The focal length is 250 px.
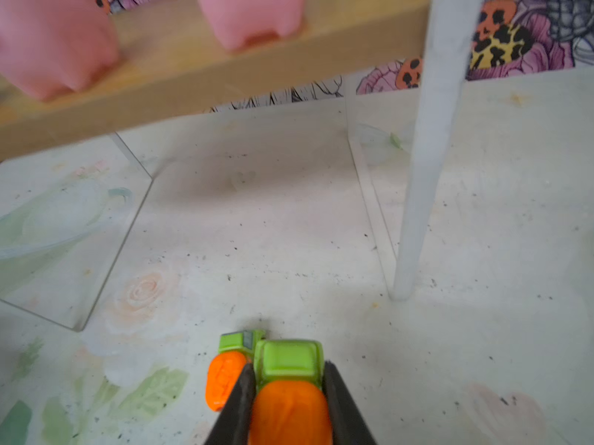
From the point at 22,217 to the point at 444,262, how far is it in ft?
1.813

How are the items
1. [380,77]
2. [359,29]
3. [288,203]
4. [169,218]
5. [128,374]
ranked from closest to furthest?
[359,29], [128,374], [288,203], [169,218], [380,77]

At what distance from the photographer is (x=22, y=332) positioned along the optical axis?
0.764 ft

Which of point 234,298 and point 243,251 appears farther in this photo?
point 243,251

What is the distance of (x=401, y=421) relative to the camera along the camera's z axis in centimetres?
14.2

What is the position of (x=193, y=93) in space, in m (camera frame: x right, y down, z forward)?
(-0.032, -0.037, 0.079)

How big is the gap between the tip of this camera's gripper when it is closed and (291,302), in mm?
108

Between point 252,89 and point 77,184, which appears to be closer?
point 252,89

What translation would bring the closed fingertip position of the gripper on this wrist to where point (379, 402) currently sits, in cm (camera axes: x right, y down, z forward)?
(5.4, 4.8, 5.8)

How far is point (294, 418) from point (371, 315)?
12.3 cm

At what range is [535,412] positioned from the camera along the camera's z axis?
0.135 metres

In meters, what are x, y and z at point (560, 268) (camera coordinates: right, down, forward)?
(0.183, 0.030, 0.179)

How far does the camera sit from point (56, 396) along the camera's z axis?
18.7 centimetres

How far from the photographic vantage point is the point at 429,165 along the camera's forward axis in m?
0.098

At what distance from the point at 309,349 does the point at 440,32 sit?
0.098 metres

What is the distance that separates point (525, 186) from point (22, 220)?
2.043 ft

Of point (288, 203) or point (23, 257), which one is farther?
point (23, 257)

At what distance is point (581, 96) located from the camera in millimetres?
284

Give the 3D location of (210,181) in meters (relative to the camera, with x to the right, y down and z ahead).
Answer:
(-0.112, -0.048, 0.323)

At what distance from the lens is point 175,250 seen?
259mm

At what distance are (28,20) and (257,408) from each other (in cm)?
12.6

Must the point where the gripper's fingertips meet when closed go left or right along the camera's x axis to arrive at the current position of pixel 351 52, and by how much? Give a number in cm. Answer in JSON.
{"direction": "right", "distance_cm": 1.9}

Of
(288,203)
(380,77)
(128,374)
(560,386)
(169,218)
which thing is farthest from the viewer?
(380,77)

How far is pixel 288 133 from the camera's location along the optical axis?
0.355 metres

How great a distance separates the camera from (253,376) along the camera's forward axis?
0.271ft

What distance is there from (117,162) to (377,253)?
429mm

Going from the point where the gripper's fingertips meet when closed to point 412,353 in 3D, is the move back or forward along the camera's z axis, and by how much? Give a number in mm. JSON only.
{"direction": "forward", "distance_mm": 71}
